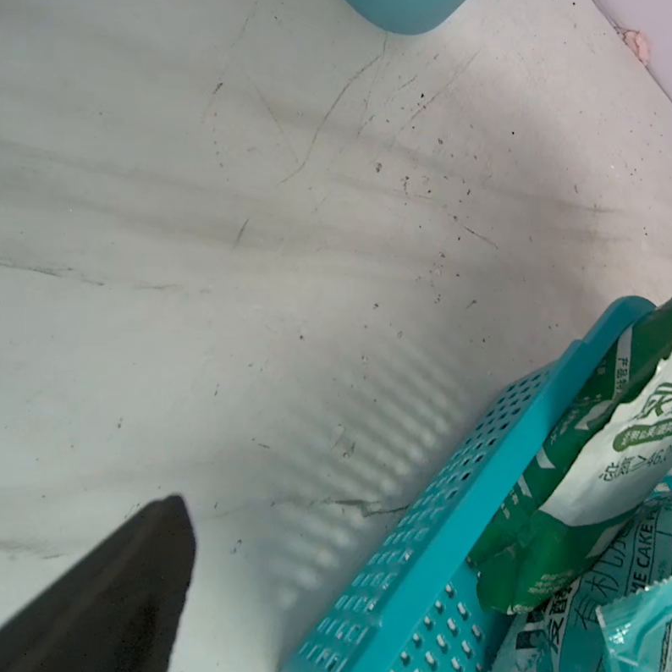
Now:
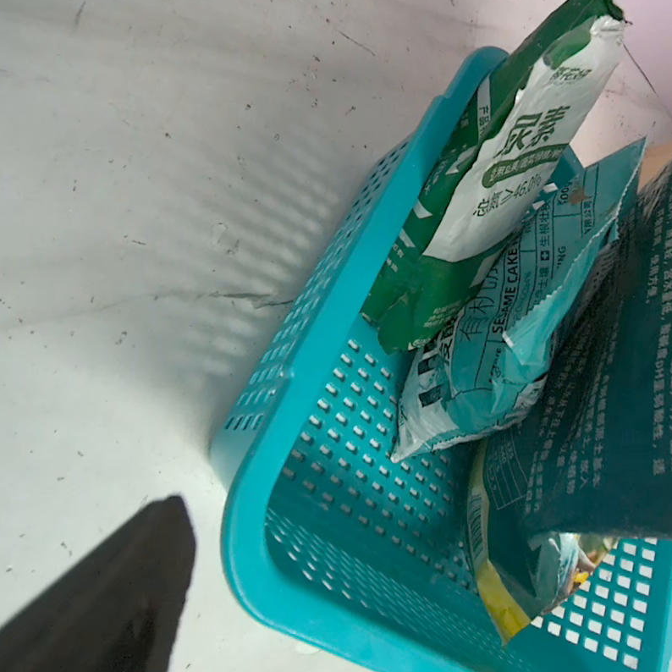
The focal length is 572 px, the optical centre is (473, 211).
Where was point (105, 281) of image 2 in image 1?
[229, 486]
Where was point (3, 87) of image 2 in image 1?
[172, 301]
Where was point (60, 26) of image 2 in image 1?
[225, 243]
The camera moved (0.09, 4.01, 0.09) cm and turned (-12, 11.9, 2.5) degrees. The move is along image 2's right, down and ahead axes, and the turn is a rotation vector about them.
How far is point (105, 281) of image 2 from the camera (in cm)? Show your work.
Match in image 1: (229, 486)
Lens distortion: small, but non-square pixels can throw off triangulation
Depth ≈ 24.9 cm
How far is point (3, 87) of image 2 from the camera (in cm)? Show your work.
Match in image 1: (172, 301)
Lens distortion: small, but non-square pixels can throw off triangulation
Depth ≈ 22.9 cm
